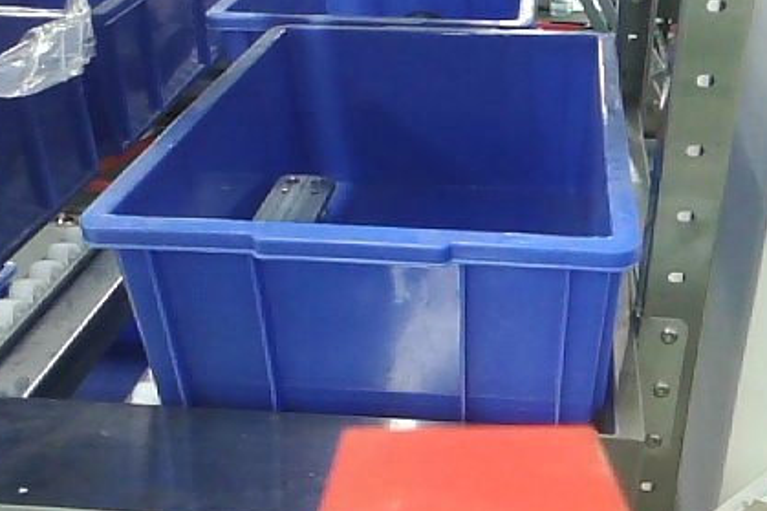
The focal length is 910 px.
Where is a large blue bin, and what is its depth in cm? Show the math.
Position in the image: (453, 288)
Edge pixels: (87, 213), (637, 230)
Size in pixels = sqrt((637 - 87)^2 + (230 - 213)^2) = 550 px
Real size: about 34.5 cm
Distance = focal length * real size / size in pixels = 910 * 34.5 / 550 = 57.1 cm
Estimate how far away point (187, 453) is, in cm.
58.7
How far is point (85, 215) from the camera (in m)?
0.58
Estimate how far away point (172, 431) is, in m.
0.61
